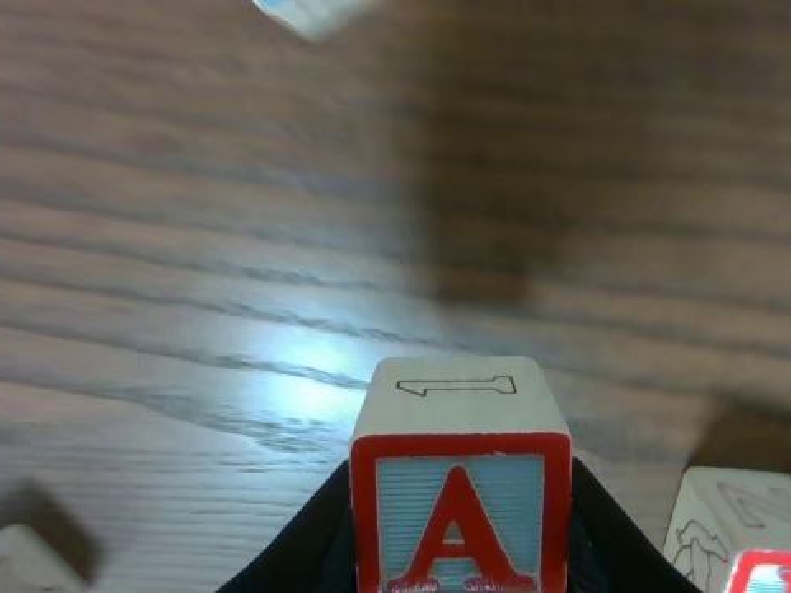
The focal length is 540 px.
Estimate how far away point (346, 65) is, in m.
0.11
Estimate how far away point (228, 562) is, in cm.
15.3
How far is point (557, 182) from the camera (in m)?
0.12
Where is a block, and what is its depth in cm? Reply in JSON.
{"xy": [462, 435], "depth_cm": 7.1}
